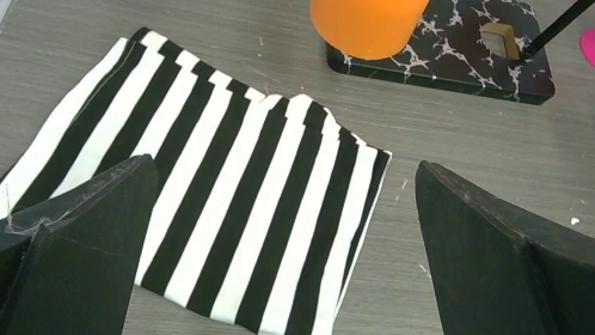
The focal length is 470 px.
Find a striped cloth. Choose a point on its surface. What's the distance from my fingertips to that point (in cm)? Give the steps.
Where the fingertips would meet: at (284, 168), depth ≈ 14.9 cm
Striped cloth: at (269, 187), depth ≈ 41.0 cm
Ahead = object depth - fingertip depth = 41.0 - 14.9 = 26.1 cm
Right of the fingertips ≈ -1.7 cm
Down from the fingertips ≈ 4.6 cm
Distance = √(ahead² + right² + down²) = √(26.1² + (-1.7)² + 4.6²) = 26.6 cm
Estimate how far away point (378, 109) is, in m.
0.48
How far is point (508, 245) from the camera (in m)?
0.09
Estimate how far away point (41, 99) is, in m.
0.41
